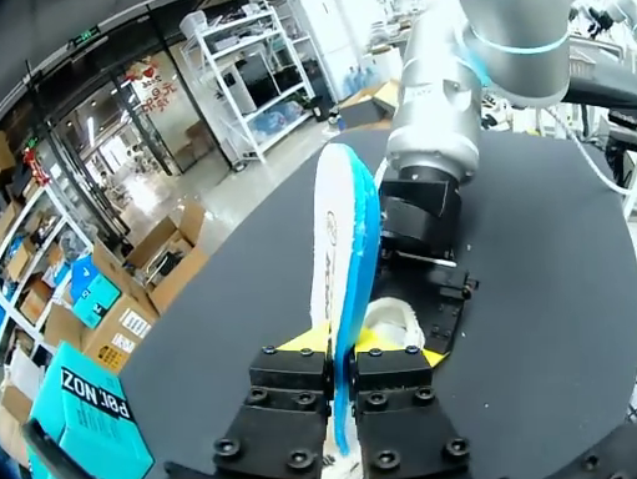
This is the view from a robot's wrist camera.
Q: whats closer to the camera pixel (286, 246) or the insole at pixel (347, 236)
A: The insole at pixel (347, 236).
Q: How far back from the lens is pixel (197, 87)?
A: 253 cm.
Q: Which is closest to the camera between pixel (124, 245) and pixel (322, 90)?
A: Pixel (124, 245).
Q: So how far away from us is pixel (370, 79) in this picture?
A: 299 cm.
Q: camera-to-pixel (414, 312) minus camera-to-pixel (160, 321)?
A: -21 cm.
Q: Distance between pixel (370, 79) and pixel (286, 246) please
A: 341 cm.
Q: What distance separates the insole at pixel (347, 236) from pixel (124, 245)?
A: 275 cm.
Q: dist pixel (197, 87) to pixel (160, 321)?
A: 308 cm.
